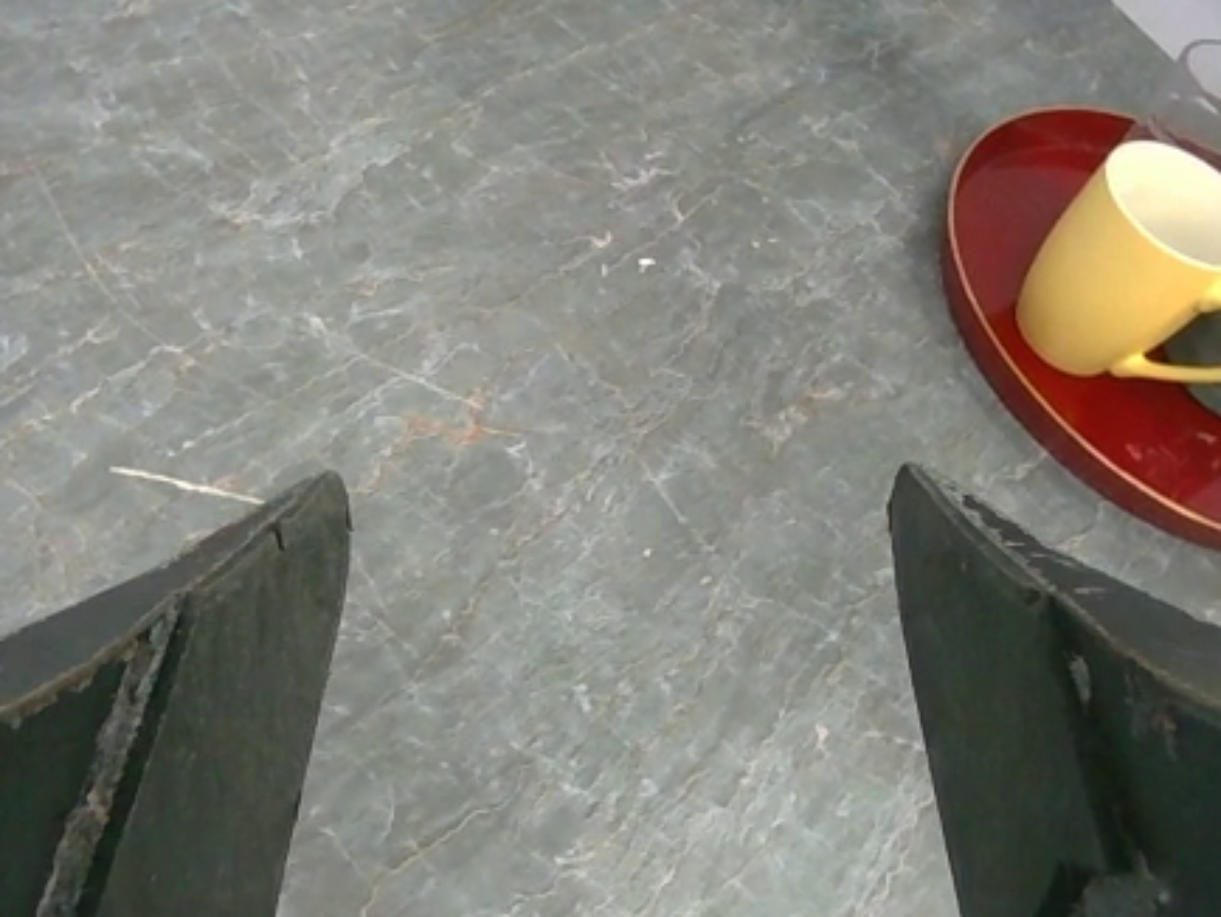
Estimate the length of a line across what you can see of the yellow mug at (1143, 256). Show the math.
True size: about 11.4 cm
Edge pixels: (1143, 142), (1143, 375)
Size in pixels = 375 - 142 = 233 px
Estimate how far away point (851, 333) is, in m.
0.551
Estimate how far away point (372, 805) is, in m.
0.365
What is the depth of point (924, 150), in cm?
65.5
